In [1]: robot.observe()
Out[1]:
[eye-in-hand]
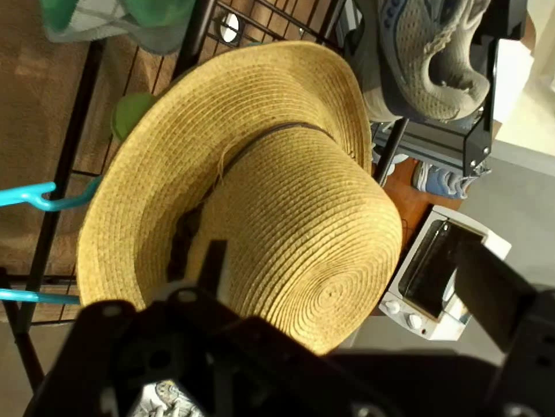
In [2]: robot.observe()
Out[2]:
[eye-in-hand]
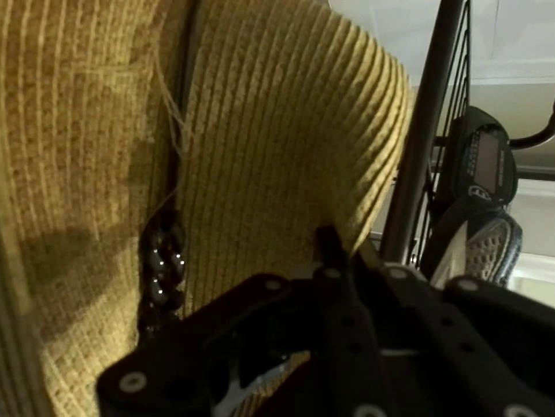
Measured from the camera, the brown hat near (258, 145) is 0.160 m away.
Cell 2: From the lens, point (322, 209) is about 0.157 m away.
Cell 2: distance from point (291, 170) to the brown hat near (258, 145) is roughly 0.016 m
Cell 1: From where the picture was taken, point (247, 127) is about 0.316 m away.
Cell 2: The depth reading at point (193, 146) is 0.162 m.
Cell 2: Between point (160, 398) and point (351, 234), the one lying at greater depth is point (351, 234).
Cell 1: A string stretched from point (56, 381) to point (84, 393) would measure 0.007 m.
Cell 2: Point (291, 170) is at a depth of 0.160 m.
